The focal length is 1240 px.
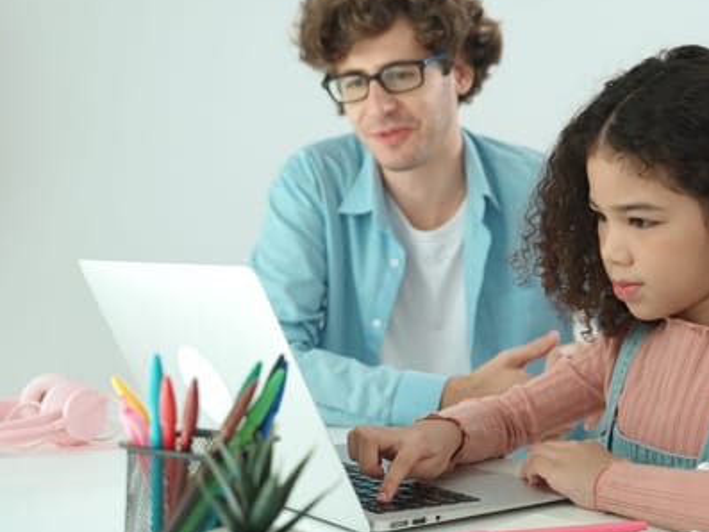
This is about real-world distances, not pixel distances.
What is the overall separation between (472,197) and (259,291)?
1240 millimetres

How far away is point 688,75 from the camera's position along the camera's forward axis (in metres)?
1.27

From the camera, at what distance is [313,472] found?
102cm

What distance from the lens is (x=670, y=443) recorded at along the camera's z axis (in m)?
1.26

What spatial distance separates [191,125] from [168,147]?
2.9 inches

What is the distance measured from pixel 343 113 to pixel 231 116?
0.71 m

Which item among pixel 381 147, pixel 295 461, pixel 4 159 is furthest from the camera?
pixel 4 159

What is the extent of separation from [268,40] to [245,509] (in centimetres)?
222

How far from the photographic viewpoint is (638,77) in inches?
52.1

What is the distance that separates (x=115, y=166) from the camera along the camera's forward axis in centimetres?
273

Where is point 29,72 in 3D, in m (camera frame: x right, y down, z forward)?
(-0.67, -0.40, 2.61)

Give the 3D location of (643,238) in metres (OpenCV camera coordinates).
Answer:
(0.29, -0.03, 1.22)

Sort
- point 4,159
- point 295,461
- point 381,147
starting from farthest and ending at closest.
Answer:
1. point 4,159
2. point 381,147
3. point 295,461

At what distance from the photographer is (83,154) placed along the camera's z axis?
2682 mm

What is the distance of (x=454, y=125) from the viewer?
7.07ft

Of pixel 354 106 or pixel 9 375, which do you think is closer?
pixel 354 106

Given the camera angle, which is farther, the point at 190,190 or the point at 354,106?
the point at 190,190

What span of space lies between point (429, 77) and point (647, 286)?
91cm

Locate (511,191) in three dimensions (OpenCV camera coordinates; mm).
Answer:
(273, -129, 2149)

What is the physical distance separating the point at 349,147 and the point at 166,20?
75 cm

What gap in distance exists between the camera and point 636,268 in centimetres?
122

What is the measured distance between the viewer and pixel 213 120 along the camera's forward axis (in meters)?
2.84

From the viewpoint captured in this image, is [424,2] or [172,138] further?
[172,138]
